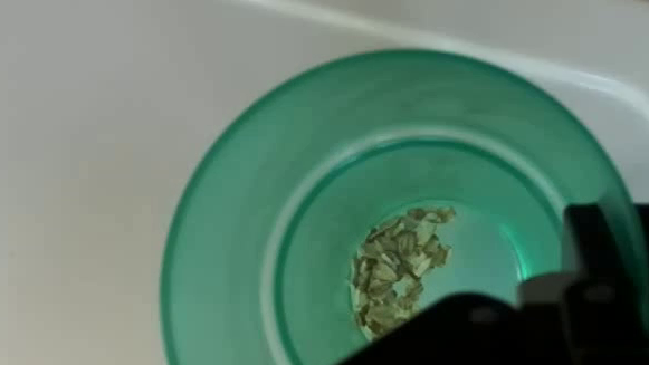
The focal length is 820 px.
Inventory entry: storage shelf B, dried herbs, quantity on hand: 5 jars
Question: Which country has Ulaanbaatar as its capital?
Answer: Mongolia

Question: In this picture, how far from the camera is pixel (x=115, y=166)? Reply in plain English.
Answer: Pixel (x=115, y=166) sits 33.1 cm from the camera.

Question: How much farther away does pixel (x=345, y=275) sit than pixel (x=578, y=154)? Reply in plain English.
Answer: The distance from the camera to pixel (x=345, y=275) exceeds that to pixel (x=578, y=154) by 2.6 cm.

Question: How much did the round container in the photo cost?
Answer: Can't tell from the photo.

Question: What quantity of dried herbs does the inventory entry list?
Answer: The entry lists 5 jars of dried herbs.

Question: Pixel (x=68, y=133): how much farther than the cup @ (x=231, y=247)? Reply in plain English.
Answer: In this image, pixel (x=68, y=133) is behind the cup @ (x=231, y=247) by roughly 15.2 cm.

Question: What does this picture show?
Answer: A view from above into a translucent green round container holding small, dry-looking greenish-brown flakes, with dark gripper parts at the lower right.

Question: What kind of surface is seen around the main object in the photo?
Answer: It is a smooth, whitish surface.

